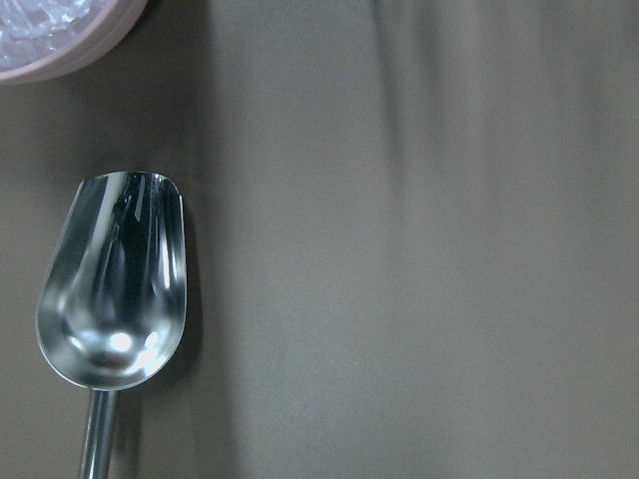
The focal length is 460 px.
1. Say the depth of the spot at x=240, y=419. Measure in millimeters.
Estimated at 351 mm.
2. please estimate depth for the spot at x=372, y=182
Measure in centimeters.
About 33.6 cm from the camera.
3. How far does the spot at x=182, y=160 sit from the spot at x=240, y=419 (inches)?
Best guess: 7.8 in.
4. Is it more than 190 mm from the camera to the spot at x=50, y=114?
yep
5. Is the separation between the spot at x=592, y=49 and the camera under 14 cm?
nope
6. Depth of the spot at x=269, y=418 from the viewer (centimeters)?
Roughly 35.2 cm.
